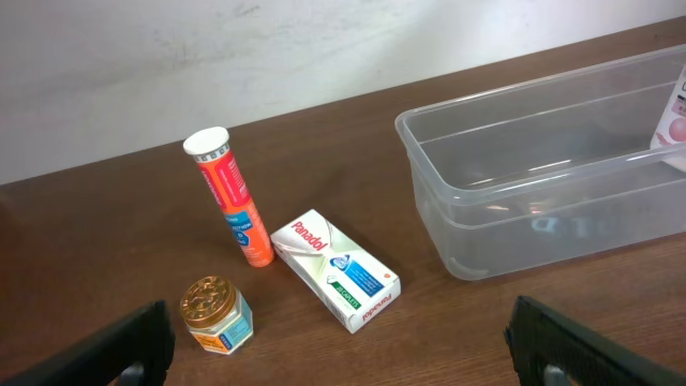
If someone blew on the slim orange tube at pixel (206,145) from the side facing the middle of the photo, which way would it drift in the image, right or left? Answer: left
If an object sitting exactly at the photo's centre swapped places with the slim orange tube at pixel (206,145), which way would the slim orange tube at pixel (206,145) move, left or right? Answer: right
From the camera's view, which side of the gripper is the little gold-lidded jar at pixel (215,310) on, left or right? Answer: left
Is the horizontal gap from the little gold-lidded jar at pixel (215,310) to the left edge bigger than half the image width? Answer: no
